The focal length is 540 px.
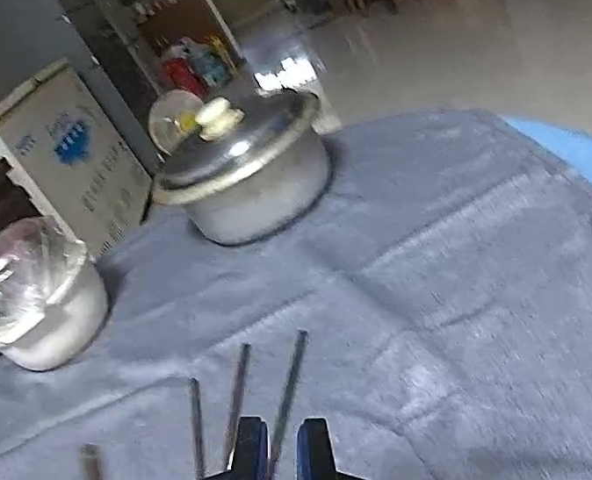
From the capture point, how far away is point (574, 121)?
5.328 feet

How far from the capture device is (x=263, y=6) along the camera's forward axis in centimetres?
480.5

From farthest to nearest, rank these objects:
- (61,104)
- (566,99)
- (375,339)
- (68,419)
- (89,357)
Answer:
(61,104) > (566,99) > (89,357) > (68,419) > (375,339)

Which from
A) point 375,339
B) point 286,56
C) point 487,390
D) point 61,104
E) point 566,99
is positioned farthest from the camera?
point 286,56

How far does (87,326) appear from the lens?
610 mm

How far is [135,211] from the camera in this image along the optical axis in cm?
250.8

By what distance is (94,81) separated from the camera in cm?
279.5

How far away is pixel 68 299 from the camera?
0.582m

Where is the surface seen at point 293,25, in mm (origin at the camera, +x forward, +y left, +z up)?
(4829, 8, 2031)

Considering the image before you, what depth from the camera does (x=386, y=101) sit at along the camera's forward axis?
243.1 cm

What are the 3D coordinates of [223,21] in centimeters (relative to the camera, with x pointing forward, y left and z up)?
(452.9, 62.7, 196.7)

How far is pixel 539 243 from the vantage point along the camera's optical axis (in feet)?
1.329

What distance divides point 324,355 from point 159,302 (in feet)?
0.876

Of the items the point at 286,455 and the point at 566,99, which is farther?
the point at 566,99

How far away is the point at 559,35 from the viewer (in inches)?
86.56

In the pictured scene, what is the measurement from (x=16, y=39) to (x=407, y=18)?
8.184 ft

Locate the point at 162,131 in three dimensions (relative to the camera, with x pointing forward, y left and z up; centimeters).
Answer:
(267.3, 67.9, 56.5)

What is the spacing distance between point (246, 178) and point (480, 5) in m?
3.099

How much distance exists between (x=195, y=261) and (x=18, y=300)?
0.218 metres

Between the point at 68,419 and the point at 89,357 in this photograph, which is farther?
the point at 89,357

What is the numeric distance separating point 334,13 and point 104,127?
2716 millimetres

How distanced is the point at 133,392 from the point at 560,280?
39.7cm
